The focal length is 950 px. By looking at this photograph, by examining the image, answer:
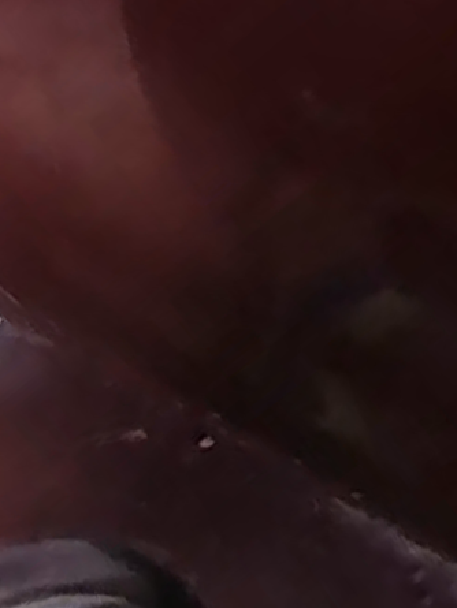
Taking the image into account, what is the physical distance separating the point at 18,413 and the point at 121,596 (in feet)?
1.50

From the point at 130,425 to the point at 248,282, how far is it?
21.8 cm

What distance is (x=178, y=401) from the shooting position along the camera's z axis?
42.92 inches

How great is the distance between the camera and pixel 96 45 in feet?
4.15

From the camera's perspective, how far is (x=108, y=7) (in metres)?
1.26

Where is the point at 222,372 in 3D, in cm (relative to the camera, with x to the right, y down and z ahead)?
(-0.7, 7.8, 107.2)

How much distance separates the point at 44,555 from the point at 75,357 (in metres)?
0.47

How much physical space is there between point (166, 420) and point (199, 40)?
48.4cm

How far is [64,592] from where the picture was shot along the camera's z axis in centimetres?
76.7

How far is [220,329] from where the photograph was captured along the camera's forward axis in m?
1.10

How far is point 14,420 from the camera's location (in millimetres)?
1196

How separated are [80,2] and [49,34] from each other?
58 mm

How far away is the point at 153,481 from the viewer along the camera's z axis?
41.41 inches

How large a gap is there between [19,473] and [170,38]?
583 mm

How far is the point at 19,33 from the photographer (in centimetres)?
126.9

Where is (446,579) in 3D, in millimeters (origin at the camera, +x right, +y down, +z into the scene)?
(218, 276, 936)

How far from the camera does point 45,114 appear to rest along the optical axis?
1.27 metres

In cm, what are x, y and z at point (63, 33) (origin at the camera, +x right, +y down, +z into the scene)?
(-21.6, -35.2, 127.0)
